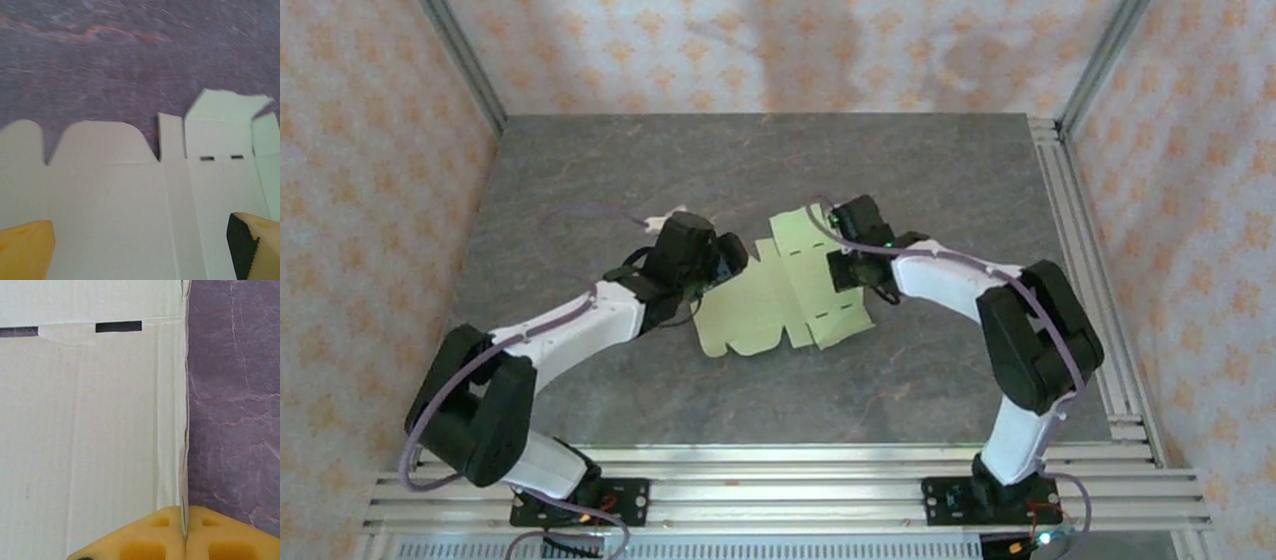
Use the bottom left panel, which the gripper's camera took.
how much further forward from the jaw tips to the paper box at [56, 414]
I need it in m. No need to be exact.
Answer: 0.05 m.
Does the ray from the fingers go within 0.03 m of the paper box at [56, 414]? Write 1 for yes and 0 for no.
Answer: 0
